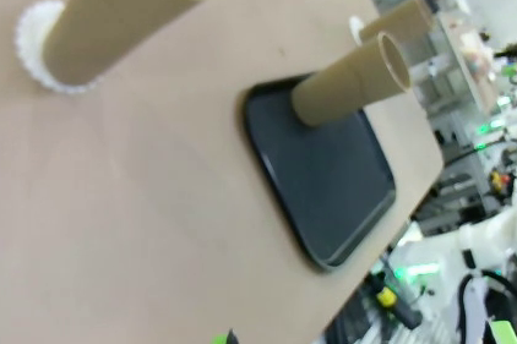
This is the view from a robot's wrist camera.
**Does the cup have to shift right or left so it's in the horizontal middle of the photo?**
left

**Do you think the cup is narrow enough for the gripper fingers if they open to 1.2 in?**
nope

